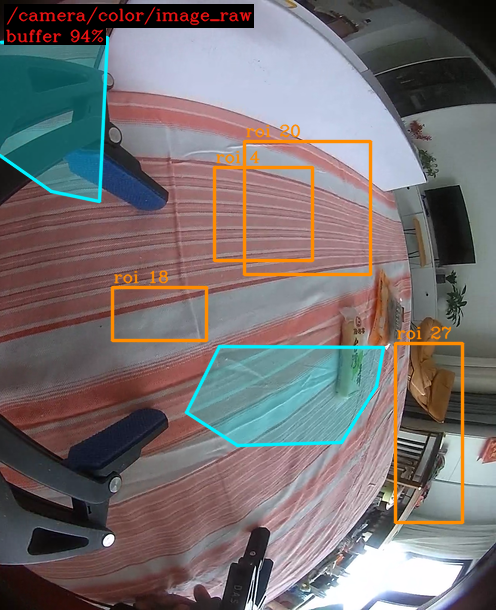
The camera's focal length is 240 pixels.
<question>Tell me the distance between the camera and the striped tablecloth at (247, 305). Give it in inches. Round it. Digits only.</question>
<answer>6</answer>
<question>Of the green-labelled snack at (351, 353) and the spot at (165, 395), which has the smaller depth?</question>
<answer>spot at (165, 395)</answer>
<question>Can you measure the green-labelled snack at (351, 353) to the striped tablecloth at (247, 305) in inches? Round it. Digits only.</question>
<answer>5</answer>
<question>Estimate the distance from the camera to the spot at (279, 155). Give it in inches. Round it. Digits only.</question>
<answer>7</answer>
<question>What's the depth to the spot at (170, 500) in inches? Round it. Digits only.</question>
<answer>4</answer>
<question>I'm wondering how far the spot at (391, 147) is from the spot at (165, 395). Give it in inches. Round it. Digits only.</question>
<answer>13</answer>
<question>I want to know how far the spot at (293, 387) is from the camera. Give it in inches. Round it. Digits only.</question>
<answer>7</answer>
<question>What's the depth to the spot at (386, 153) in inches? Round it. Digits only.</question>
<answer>8</answer>
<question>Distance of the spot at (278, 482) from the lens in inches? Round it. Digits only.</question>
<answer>7</answer>
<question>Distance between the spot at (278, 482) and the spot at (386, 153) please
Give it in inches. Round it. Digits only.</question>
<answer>15</answer>
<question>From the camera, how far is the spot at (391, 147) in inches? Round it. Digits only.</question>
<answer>7</answer>
